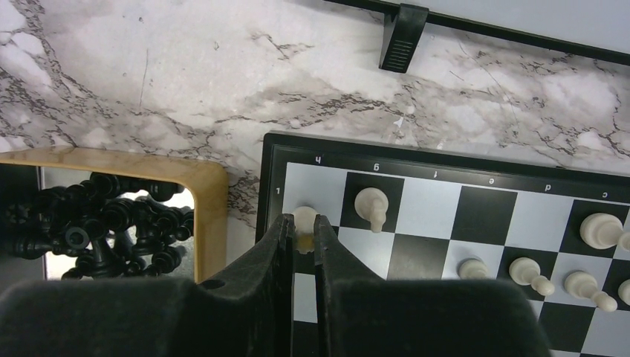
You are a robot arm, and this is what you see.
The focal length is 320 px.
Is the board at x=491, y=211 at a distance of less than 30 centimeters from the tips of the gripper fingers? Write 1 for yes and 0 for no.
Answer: 1
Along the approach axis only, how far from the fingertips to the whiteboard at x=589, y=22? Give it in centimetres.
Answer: I'd say 6.3 centimeters.
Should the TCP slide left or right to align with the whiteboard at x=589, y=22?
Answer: Right, as far as I can tell.
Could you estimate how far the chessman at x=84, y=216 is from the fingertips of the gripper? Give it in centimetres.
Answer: About 13.1 centimeters from the chessman at x=84, y=216.
